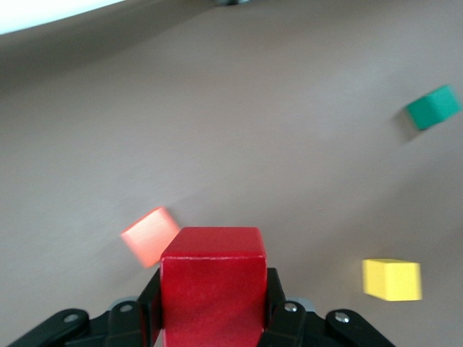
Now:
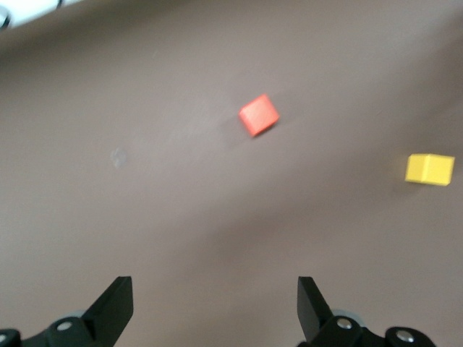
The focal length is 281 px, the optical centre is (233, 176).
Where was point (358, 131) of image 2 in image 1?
[298, 238]
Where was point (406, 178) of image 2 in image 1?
[366, 291]
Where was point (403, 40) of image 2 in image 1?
[331, 123]
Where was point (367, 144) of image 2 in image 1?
[311, 255]
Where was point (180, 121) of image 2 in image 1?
[30, 252]
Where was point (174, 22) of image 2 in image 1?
[25, 107]
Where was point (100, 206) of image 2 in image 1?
out of view
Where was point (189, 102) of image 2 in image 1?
[46, 221]
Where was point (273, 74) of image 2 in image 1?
[176, 172]
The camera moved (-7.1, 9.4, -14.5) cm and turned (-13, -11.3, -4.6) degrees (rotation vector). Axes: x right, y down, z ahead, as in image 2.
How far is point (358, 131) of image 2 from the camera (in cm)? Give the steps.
Same point in image 1: (298, 238)
Lens distortion: small
With the camera's turn undone = (298, 238) rotated by (13, 11.3, 4.6) degrees = (355, 183)
Disparity in y = 183 - 131 = 52 px
Pixels from centre = 183 - 176 = 7 px
Depth = (focal length × move down - pixels from centre × move ahead) / disparity = (281 × 9.4 - 7 × (-14.5)) / 52 = (2641.4 - (-101.5)) / 52 = 2742.9 / 52 = 52.7 cm
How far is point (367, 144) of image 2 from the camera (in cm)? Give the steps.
Same point in image 1: (311, 255)
Lens distortion: small
With the camera's turn undone = (311, 255) rotated by (13, 11.3, 4.6) degrees = (366, 201)
Disparity in y = 201 - 144 = 57 px
Pixels from centre = 201 - 176 = 25 px
Depth = (focal length × move down - pixels from centre × move ahead) / disparity = (281 × 9.4 - 25 × (-14.5)) / 57 = (2641.4 - (-362.5)) / 57 = 3003.9 / 57 = 52.7 cm
